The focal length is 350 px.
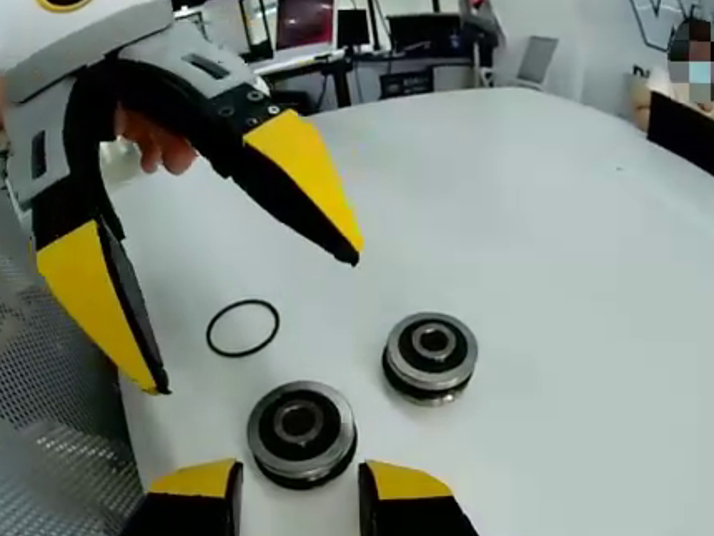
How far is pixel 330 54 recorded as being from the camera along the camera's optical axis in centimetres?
60.8

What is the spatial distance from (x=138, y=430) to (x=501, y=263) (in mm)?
235

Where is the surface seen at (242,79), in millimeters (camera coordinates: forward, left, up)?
(102, 36, 65)

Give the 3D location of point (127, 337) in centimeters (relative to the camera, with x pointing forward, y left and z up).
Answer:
(6.8, 5.3, -1.6)

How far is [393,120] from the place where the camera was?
539mm

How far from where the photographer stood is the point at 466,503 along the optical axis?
0.354 feet

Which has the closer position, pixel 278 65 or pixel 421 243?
pixel 421 243

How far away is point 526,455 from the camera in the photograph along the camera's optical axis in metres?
0.12

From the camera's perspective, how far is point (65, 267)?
66 mm

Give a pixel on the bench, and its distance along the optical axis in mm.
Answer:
[598,365], 152 mm

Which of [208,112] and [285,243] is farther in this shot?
[285,243]

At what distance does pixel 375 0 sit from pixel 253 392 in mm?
4406

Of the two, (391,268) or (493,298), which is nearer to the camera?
(493,298)

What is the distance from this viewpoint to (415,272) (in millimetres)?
220

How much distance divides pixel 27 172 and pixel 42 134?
16 mm

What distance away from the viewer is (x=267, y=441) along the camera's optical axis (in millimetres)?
116

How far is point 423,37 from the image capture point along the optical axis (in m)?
2.76

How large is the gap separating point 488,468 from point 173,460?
0.14 metres
